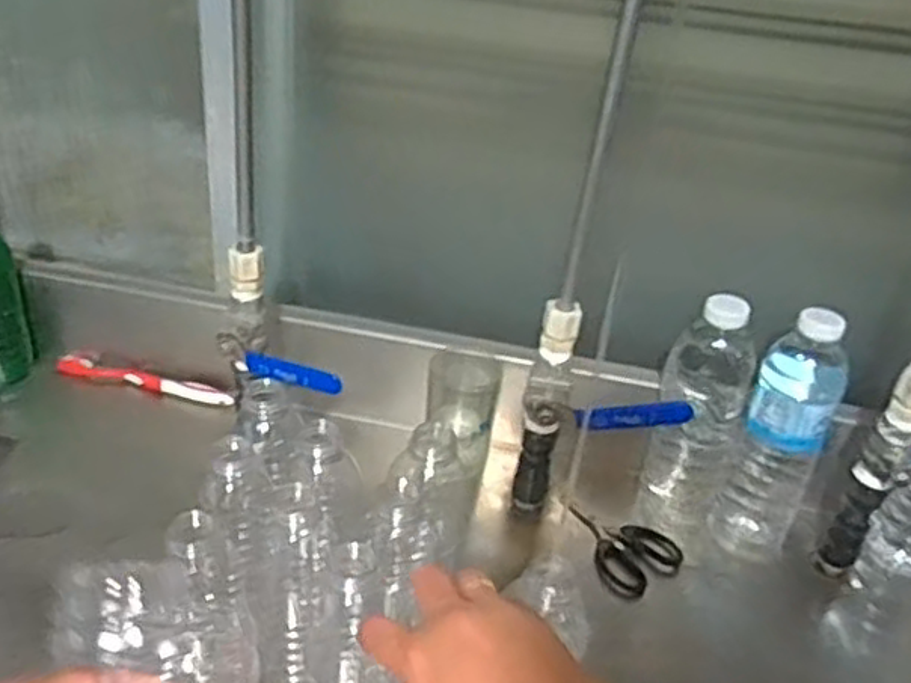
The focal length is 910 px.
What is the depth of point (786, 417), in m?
0.69
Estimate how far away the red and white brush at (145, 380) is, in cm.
89.5
